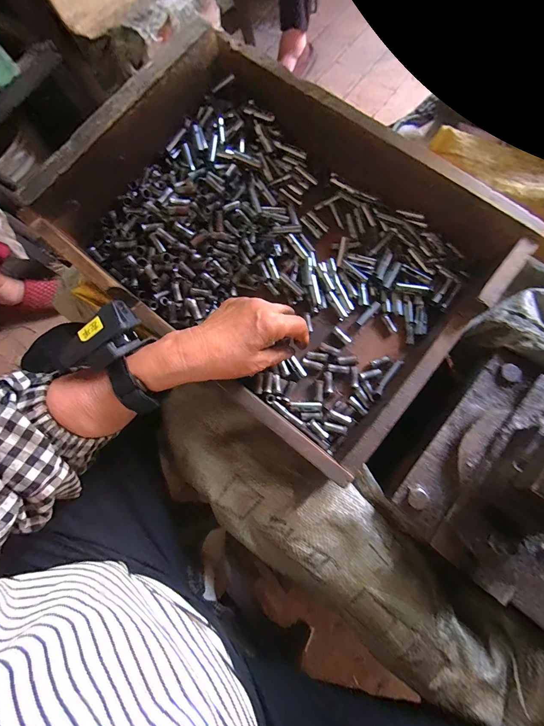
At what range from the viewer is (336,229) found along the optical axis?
400 millimetres

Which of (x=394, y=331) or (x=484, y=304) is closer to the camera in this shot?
(x=484, y=304)

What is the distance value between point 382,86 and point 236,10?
488 millimetres

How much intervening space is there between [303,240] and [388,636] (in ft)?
1.464

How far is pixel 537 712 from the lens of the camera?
28.9cm

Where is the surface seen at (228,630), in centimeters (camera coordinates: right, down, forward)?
(-5.3, 32.7, 40.3)

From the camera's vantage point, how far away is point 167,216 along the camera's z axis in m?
0.358

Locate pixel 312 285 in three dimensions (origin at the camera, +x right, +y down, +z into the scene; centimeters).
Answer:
(5.0, -9.8, 38.0)

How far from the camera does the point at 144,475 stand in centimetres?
43.9

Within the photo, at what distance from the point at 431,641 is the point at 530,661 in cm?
8.3

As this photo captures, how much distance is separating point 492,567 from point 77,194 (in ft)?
1.874

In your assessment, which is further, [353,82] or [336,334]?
[353,82]

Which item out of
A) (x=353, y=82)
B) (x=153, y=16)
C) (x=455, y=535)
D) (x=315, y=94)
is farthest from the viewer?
(x=353, y=82)

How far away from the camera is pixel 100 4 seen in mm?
573

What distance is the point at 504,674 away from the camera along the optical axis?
0.310m

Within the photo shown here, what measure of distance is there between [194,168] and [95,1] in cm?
55.8

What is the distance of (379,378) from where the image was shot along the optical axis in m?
0.377

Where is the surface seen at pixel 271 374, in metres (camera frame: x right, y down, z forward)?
(-0.001, 0.012, 0.375)

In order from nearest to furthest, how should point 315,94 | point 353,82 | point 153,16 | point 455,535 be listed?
point 455,535, point 315,94, point 153,16, point 353,82

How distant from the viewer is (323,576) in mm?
352

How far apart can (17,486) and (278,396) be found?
0.250 m

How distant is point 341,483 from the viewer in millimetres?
318

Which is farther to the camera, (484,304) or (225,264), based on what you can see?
(225,264)
